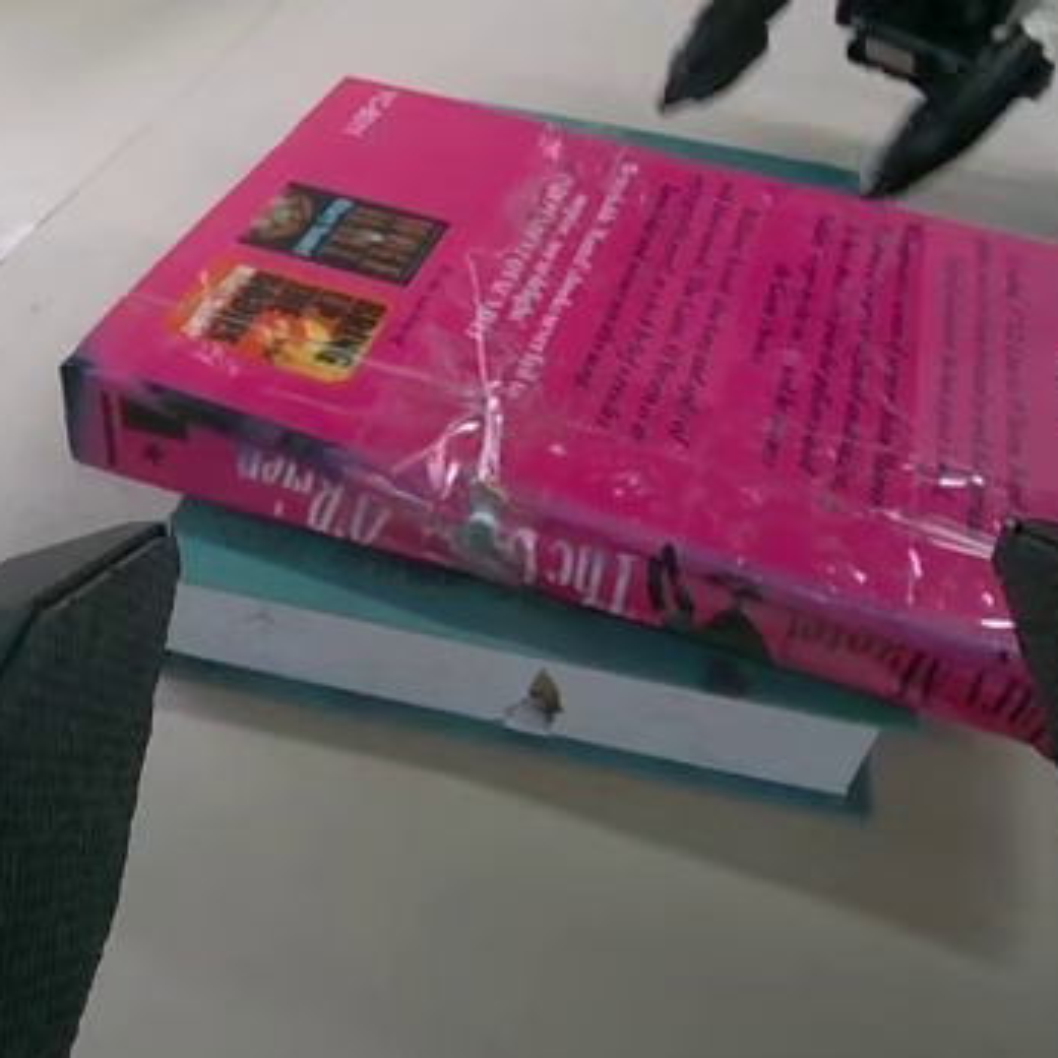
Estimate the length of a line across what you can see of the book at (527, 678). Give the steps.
Real size ≈ 3.0 cm
Edges: (512, 733), (549, 601)
Size in pixels = √((549 − 512)² + (733 − 601)²) = 137 px
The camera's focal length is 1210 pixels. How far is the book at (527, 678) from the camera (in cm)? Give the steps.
Distance from the camera = focal length × real size / size in pixels = 1210 × 3.0 / 137 = 26.5 cm
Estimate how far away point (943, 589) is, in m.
0.224
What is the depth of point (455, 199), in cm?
30.7
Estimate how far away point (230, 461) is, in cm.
24.8
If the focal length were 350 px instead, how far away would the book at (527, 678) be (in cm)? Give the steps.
Distance from the camera = focal length × real size / size in pixels = 350 × 3.0 / 137 = 7.7 cm
